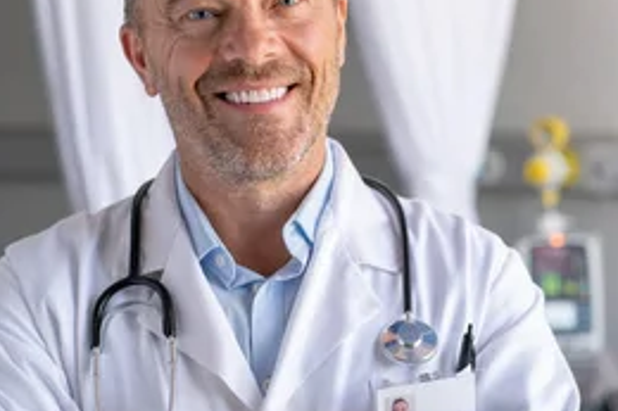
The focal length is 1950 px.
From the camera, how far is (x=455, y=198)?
13.1ft

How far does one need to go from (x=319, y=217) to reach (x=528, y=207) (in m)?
2.85

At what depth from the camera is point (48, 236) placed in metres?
1.75

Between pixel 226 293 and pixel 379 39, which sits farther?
pixel 379 39

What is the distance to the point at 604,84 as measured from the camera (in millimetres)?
4394

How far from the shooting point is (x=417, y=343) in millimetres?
1651

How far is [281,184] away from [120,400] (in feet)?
0.76

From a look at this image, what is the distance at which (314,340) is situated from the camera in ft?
5.45

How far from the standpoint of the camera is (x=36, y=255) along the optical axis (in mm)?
1735

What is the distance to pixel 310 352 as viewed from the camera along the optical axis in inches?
65.3

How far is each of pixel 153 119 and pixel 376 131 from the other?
178 cm

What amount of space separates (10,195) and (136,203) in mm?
3779

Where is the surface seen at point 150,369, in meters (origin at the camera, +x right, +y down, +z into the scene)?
(-0.14, 0.14, 1.67)

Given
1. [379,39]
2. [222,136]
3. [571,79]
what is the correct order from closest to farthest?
[222,136] → [379,39] → [571,79]

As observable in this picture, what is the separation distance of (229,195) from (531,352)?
11.7 inches

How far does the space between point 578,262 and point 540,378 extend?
237 centimetres

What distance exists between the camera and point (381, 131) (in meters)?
4.72

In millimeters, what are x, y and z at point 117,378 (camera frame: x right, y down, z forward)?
(-165, 150, 1686)

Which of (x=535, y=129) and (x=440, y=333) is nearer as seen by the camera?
(x=440, y=333)

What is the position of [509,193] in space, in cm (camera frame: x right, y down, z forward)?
(47, -3, 454)

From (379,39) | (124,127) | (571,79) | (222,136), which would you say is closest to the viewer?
(222,136)

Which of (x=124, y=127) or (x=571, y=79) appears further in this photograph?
(x=571, y=79)

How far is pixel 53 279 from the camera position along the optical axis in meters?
1.72
